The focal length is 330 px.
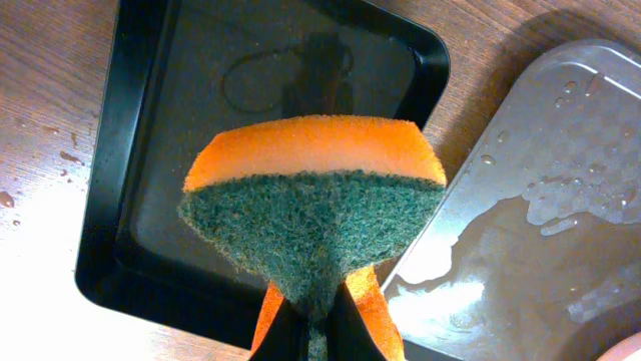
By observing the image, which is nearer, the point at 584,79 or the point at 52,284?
the point at 584,79

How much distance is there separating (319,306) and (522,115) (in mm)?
233

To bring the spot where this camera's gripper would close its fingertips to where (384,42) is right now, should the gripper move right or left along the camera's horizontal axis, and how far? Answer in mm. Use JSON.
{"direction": "right", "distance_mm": 43}

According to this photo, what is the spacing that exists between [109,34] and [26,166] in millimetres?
129

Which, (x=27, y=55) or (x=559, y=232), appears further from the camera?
(x=559, y=232)

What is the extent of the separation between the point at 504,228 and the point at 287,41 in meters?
0.229

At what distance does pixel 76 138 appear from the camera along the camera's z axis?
24.5 cm

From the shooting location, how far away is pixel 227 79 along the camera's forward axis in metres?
0.229

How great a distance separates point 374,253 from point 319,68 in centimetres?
17.8

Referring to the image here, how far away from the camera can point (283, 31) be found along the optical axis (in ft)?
0.714

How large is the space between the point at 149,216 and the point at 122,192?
2.8cm

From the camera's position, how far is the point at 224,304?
0.978 feet

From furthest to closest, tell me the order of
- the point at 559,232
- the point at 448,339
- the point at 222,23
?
the point at 448,339
the point at 559,232
the point at 222,23

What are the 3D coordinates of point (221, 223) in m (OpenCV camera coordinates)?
(-0.021, 0.009, 0.070)

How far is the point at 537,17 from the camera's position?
217 millimetres

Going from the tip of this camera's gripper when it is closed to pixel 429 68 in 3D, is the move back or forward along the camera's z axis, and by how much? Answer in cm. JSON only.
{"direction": "forward", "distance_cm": 11.7}

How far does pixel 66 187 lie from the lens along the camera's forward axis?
0.260 metres

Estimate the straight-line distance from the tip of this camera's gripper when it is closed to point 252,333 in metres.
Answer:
0.223

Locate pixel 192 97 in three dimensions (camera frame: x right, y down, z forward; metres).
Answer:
(-0.093, -0.060, 0.234)

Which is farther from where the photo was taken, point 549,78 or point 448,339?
point 448,339

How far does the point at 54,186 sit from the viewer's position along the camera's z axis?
0.851 ft

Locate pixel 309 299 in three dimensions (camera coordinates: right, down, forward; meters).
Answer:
(-0.003, 0.029, 0.079)

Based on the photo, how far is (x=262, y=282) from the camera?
0.295 meters

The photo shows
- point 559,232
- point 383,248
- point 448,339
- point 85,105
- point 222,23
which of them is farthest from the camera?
point 448,339

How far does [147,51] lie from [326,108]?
0.125 meters

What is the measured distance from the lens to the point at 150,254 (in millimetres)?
283

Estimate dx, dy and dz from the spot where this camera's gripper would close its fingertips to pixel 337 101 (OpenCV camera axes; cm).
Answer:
(1.2, -9.1, 14.0)
